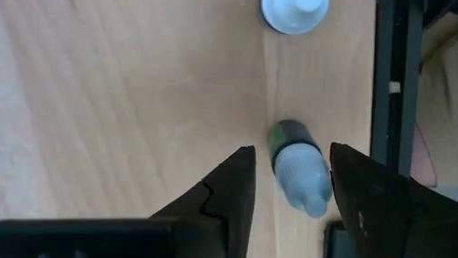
For the jaws to point directly at the dark frame rail @ (x=399, y=51), the camera frame direction is up.
From the end effector fingertips to the small food coloring bottle @ (x=295, y=172) it is 1.4 centimetres.
Ignoring sideways offset, the dark frame rail @ (x=399, y=51) is ahead of the fingertips along the gripper's axis by 2.1 centimetres.
The left/right gap between the gripper fingers and the dark frame rail @ (x=399, y=51) measures 4.4 centimetres right.
